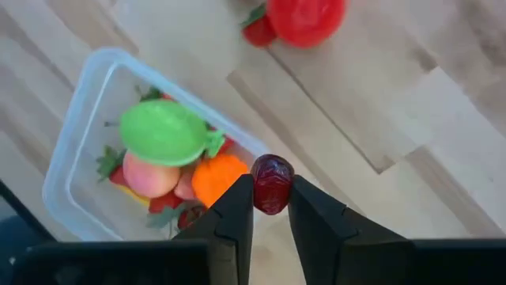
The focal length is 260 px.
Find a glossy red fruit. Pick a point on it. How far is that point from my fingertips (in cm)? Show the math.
Where the fingertips would meet: at (277, 185), depth ≈ 10.9 cm
Glossy red fruit: at (273, 173), depth ≈ 10.0 cm
Forward = object depth - fingertip depth = 10.0 - 10.9 = -0.9 cm
Right of the fingertips ≈ -0.2 cm
Down from the fingertips ≈ -0.6 cm
Total distance = √(forward² + right² + down²) = √((-0.9)² + (-0.2)² + (-0.6)²) = 1.1 cm
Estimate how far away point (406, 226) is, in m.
0.228
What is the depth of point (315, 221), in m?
0.075
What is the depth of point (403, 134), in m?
0.212
